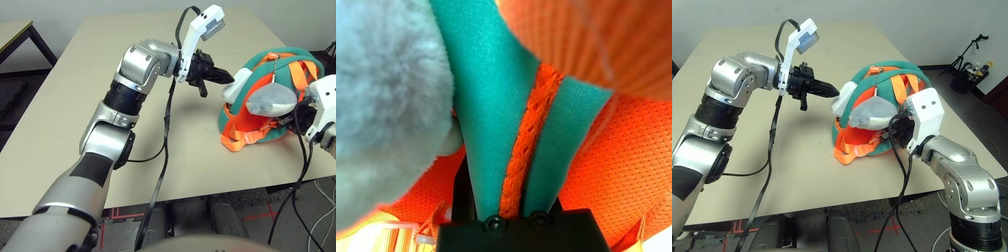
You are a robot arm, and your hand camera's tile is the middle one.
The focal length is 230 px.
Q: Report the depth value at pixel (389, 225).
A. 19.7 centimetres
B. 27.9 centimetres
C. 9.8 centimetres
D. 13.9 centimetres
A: D. 13.9 centimetres
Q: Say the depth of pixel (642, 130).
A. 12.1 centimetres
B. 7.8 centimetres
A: A. 12.1 centimetres
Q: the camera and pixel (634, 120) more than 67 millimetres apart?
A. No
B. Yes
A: B. Yes
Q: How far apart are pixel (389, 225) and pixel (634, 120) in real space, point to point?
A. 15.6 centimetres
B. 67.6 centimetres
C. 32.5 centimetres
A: A. 15.6 centimetres
